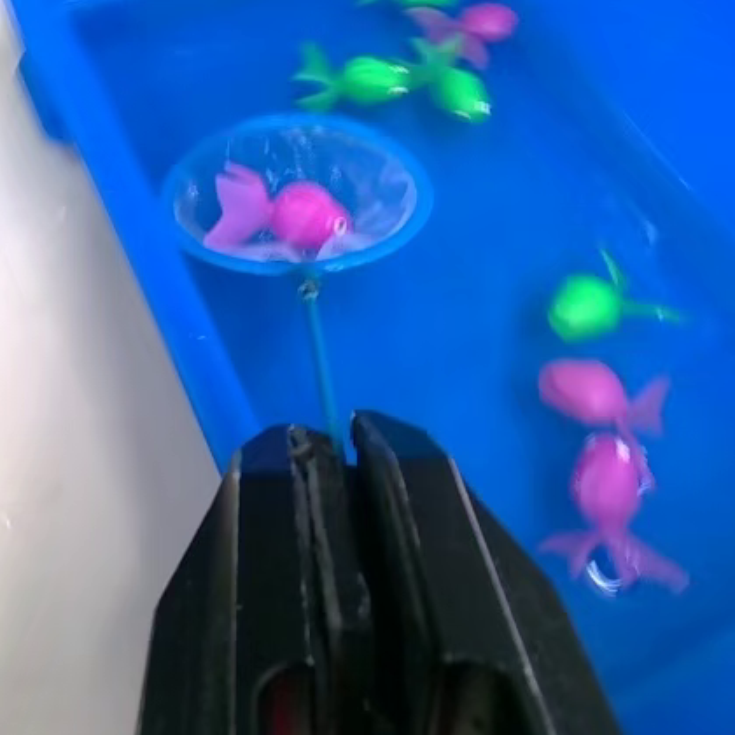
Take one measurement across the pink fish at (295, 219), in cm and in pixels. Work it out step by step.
True size ≈ 3.4 cm
Opposite edges: (221, 205), (346, 230)
Apparent size = sqrt((346 - 221)^2 + (230 - 205)^2) = 127 px
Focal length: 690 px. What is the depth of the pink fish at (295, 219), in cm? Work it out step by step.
Distance from the camera = focal length * true size / apparent size = 690 * 3.4 / 127 = 18.5 cm
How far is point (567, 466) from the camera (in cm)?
17.7
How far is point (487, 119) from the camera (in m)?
0.23
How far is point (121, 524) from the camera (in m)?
0.18
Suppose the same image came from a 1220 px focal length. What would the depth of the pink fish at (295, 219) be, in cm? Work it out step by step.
Distance from the camera = focal length * true size / apparent size = 1220 * 3.4 / 127 = 32.7 cm
